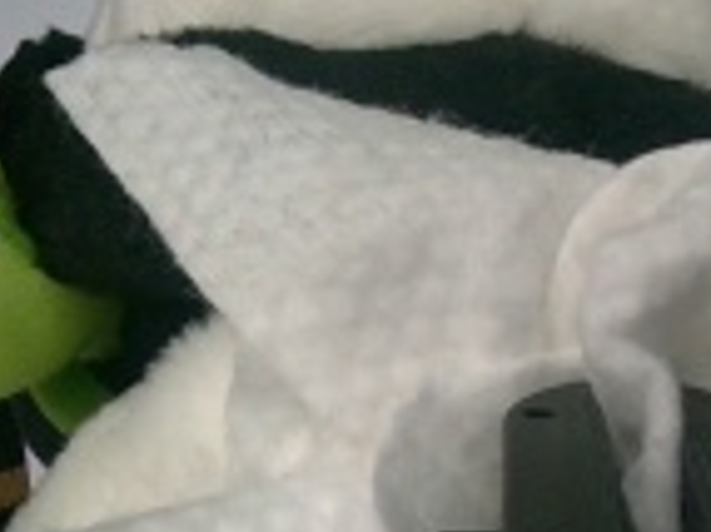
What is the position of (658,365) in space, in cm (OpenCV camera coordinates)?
(2.9, 0.9, 10.1)

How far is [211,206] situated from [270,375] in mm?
19

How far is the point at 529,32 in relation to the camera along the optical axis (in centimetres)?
17.2

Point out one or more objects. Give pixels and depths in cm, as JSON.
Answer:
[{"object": "single white wipe", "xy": [310, 469], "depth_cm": 11.3}]

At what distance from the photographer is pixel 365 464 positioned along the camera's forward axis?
11.0 centimetres

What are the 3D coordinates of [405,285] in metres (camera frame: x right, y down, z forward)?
(0.005, 0.002, 0.110)

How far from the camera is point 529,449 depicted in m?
0.087

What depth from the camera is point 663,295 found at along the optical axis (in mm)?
104

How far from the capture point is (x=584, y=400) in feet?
0.316

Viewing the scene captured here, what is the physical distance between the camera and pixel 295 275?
11.1 cm

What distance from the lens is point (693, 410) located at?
93 millimetres

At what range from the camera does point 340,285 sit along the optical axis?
110 millimetres
